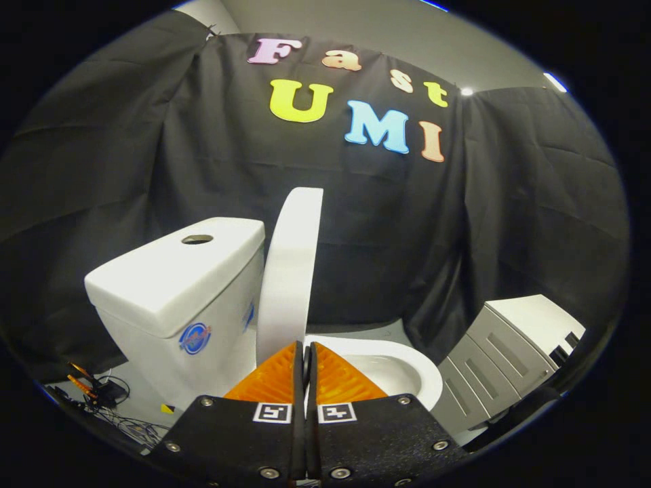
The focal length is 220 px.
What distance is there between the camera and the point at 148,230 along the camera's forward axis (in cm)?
79.7

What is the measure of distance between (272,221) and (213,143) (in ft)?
1.648

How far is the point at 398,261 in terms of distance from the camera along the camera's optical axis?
1.150 metres

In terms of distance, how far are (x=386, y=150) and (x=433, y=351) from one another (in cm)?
125.1

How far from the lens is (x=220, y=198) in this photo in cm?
87.3

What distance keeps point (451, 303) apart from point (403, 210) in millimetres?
640

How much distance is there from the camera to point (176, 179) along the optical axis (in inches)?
30.76

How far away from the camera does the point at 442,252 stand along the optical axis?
115.3 centimetres

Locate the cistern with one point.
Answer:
[175,285]

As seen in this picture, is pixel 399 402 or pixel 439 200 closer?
pixel 399 402

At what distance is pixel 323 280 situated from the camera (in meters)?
1.074

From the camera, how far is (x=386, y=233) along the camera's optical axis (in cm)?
109.3

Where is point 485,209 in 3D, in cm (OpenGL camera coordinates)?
(86.3, 22.0, -95.9)

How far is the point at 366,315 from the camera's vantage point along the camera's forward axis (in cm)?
119.1

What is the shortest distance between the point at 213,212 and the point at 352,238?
0.657m

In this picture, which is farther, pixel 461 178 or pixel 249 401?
pixel 461 178

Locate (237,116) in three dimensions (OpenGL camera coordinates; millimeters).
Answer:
(-385, 680, -799)

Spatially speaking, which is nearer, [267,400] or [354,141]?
[267,400]
